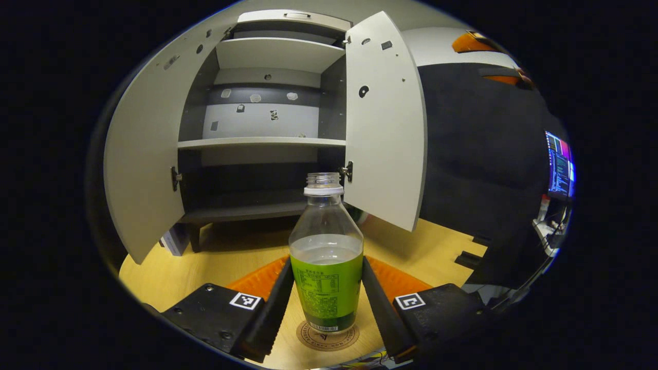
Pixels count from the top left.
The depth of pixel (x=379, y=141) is 33.6cm.
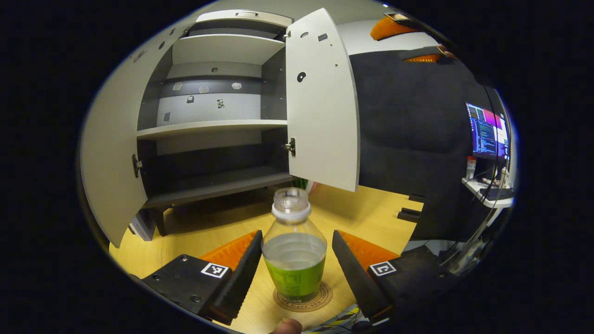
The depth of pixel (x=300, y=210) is 10.9cm.
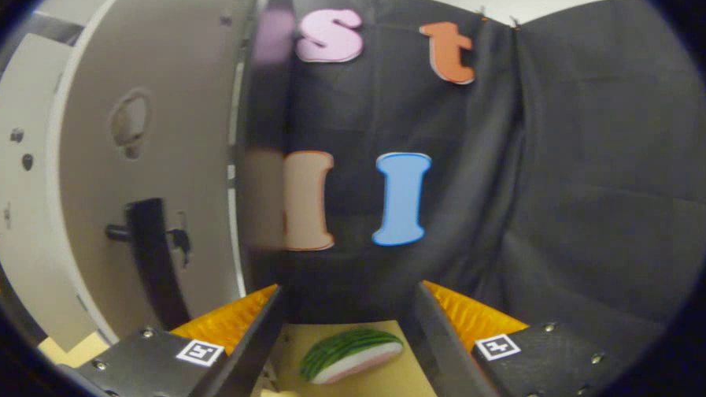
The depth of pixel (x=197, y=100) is 20.9cm.
